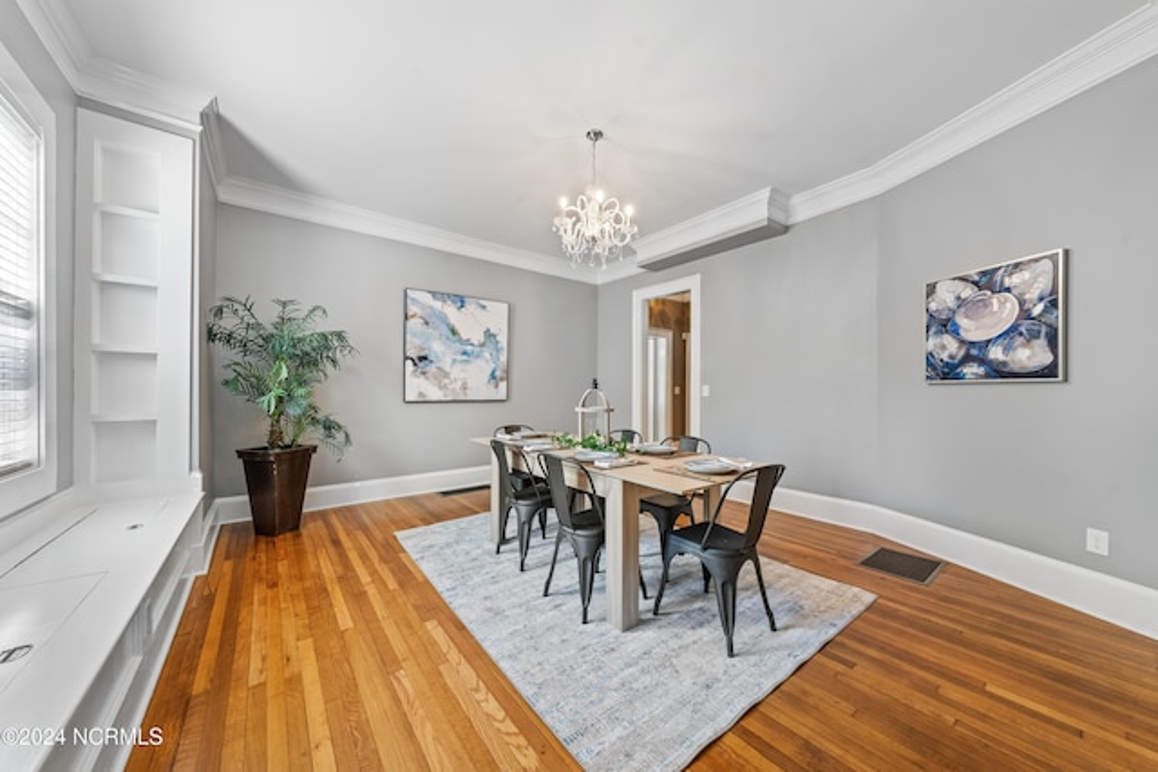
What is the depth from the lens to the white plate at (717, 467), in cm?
221.3
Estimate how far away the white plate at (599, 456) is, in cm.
247.7
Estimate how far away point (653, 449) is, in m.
2.816
